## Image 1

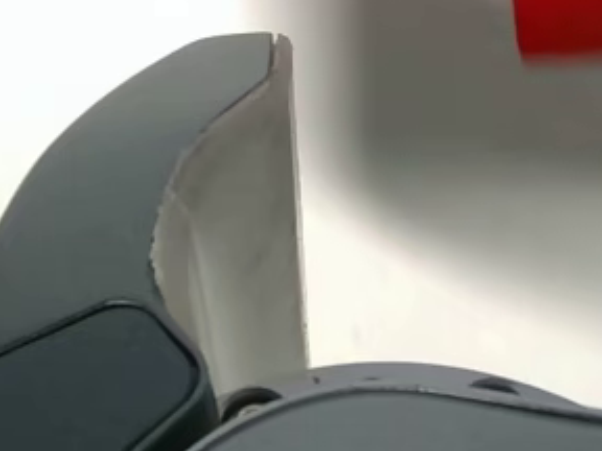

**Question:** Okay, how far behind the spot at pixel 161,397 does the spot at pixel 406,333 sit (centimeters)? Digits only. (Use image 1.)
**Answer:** 20.1

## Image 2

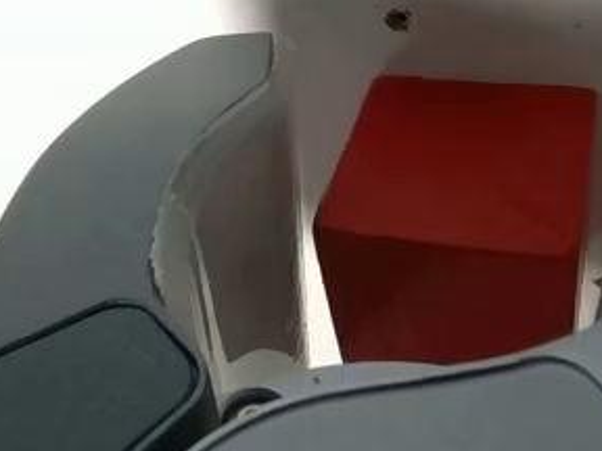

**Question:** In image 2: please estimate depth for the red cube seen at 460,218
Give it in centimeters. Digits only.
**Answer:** 12.1

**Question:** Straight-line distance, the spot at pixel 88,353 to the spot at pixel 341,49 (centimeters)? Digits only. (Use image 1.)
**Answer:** 14.4

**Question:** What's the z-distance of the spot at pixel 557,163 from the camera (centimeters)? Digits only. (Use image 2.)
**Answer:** 12.8

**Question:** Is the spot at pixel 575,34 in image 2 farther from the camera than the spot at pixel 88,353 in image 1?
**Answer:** yep

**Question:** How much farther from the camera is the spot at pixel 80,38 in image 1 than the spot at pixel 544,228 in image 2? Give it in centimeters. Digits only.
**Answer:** 10.1

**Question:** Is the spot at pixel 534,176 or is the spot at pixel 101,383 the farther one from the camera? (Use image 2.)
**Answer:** spot at pixel 534,176

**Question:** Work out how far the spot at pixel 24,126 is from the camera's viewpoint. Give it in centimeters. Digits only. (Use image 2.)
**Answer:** 20.4

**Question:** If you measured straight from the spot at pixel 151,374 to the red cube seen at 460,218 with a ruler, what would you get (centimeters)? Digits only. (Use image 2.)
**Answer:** 6.4

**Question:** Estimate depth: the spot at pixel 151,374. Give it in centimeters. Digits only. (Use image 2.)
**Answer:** 7.0

